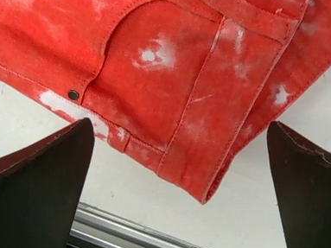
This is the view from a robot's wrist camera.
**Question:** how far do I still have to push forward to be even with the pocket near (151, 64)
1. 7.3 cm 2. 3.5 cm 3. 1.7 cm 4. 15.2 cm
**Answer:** 1.

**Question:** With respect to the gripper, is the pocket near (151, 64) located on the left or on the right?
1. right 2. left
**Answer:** 2.

